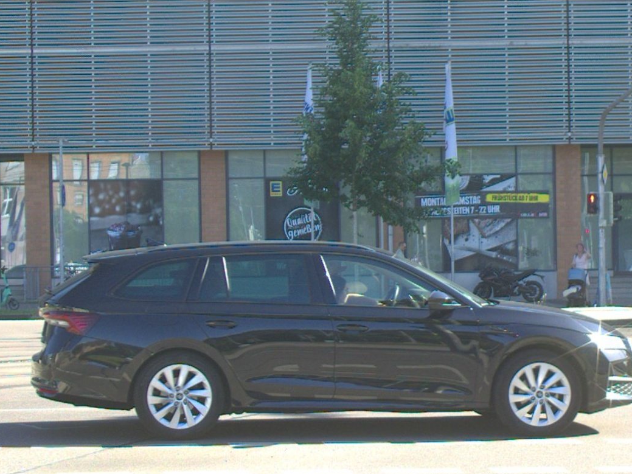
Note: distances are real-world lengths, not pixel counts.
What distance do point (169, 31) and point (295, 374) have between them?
48079mm

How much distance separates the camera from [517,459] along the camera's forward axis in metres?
14.2

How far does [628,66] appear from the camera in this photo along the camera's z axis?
6225cm

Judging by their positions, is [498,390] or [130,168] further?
[130,168]

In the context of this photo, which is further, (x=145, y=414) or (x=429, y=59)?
(x=429, y=59)

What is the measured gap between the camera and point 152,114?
6278cm

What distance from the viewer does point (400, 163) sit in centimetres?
5389

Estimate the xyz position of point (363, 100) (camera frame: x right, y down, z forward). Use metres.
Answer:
(1.23, -3.51, 53.80)

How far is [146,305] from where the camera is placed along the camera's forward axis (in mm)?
15302

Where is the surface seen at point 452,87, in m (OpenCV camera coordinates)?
(4.09, -4.42, 62.40)

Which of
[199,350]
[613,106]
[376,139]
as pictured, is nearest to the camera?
[199,350]

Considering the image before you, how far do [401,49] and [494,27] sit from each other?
284 centimetres

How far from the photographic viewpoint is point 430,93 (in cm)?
6246

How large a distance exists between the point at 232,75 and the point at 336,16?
3577 mm

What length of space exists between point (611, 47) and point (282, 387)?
158 feet

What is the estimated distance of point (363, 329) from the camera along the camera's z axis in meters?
15.3

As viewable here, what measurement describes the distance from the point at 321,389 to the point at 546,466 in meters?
2.11

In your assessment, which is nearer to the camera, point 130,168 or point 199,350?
point 199,350

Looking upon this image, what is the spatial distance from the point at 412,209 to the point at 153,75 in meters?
11.5

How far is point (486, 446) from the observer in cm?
1510

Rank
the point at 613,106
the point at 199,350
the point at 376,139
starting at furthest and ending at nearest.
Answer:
1. the point at 613,106
2. the point at 376,139
3. the point at 199,350

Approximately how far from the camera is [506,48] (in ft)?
205

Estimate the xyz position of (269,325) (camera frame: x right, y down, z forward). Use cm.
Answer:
(-35, 65, 1540)
